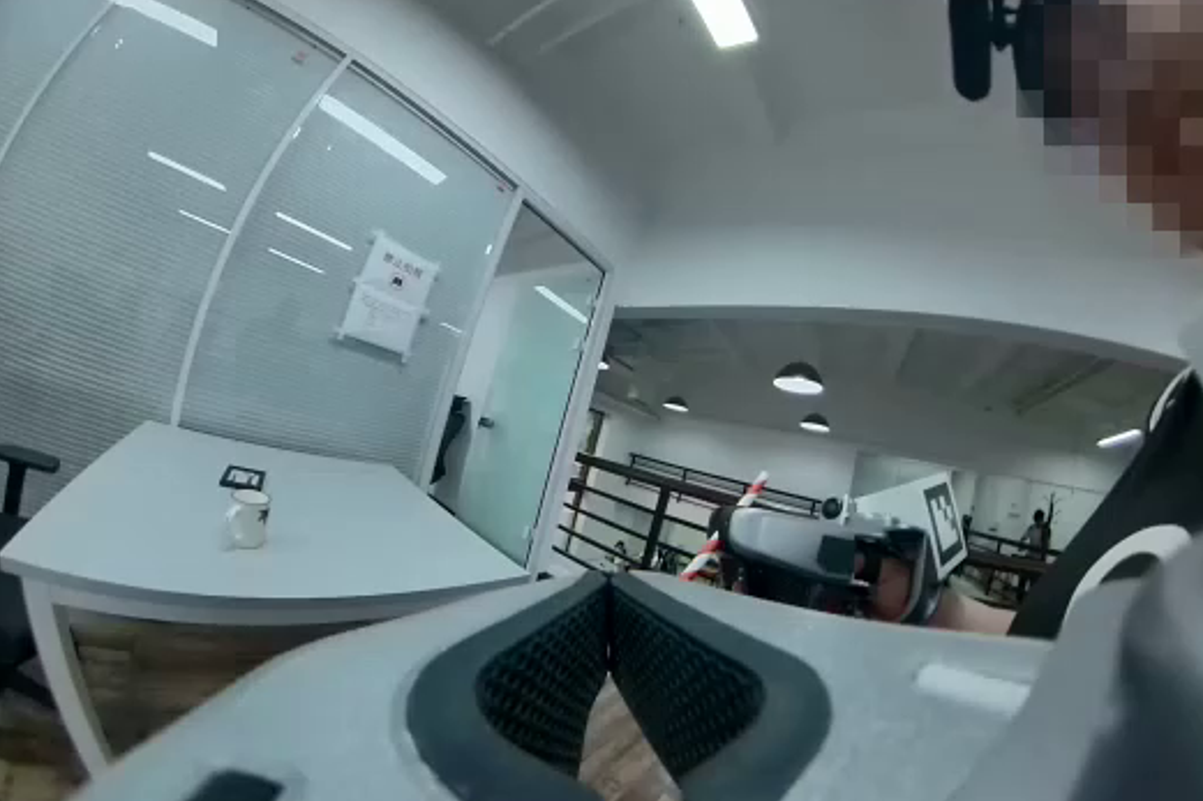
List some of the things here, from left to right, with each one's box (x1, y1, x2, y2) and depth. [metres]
white paper sign: [339, 284, 423, 355], 1.314 m
white paper sign: [358, 233, 439, 309], 1.338 m

